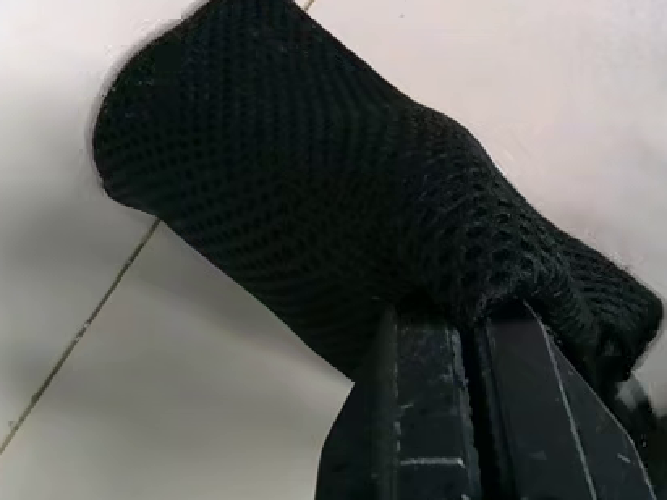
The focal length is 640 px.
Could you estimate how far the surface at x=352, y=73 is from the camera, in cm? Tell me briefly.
From where the picture was taken, the surface at x=352, y=73 is about 14.9 centimeters away.
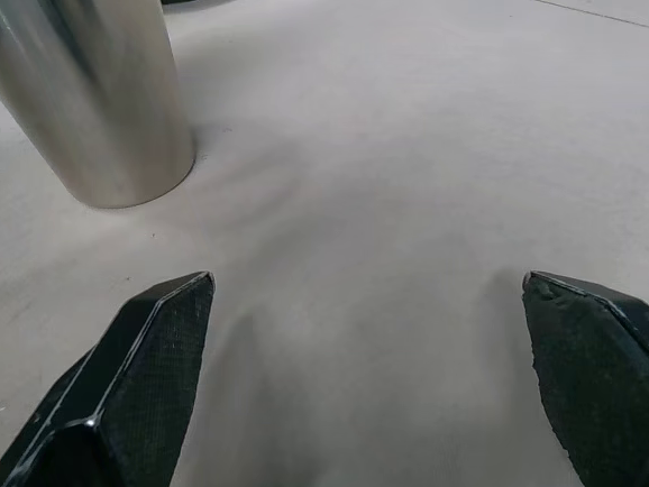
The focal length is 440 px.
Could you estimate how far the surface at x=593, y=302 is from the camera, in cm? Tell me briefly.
From where the picture was taken, the surface at x=593, y=302 is about 7.4 centimeters away.
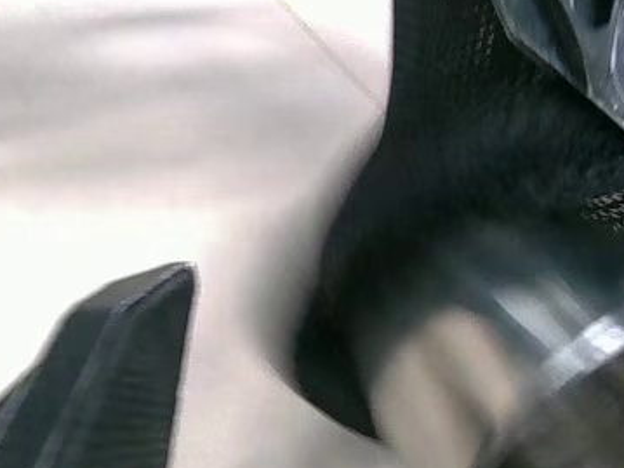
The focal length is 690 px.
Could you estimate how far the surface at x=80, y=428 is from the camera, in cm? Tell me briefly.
From where the picture was taken, the surface at x=80, y=428 is about 6.4 centimeters away.
